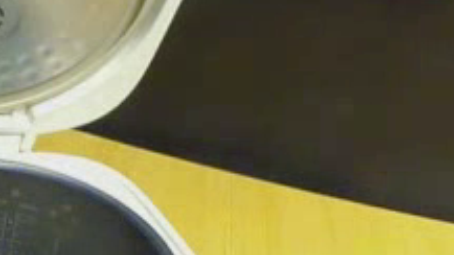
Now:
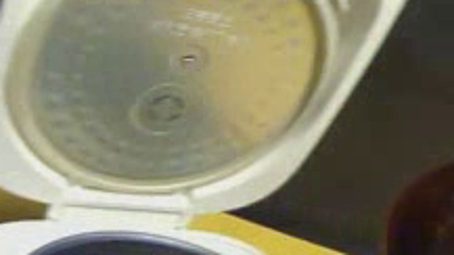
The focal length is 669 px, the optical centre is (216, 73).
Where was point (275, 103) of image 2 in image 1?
[107, 3]
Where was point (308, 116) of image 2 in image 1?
[146, 15]
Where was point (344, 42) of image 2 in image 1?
out of view
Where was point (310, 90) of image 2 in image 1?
out of view
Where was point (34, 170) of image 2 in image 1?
out of view
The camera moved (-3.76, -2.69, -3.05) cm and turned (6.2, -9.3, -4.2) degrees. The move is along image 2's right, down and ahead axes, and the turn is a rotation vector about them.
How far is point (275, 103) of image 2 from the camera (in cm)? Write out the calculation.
Match in image 1: (107, 3)
Lens distortion: too large to triangulate
Estimated depth ≈ 43.8 cm
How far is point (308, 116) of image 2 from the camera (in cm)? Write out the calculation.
Match in image 1: (146, 15)
Lens distortion: too large to triangulate
Estimated depth ≈ 45.0 cm
